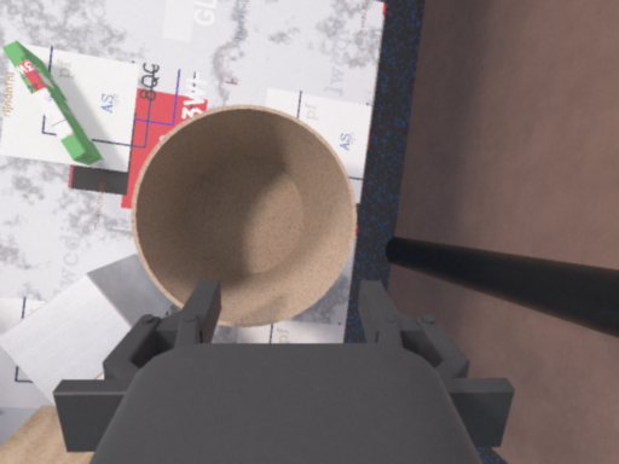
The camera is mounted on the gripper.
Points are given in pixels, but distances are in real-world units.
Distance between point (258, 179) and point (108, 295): 13 centimetres
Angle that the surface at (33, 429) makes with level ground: 90°
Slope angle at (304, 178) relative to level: 80°
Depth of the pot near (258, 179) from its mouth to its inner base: 9 centimetres
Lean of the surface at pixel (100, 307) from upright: 90°
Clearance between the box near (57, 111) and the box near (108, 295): 7 centimetres
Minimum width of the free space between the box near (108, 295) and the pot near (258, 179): 2 centimetres
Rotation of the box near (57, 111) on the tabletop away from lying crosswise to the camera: 60°
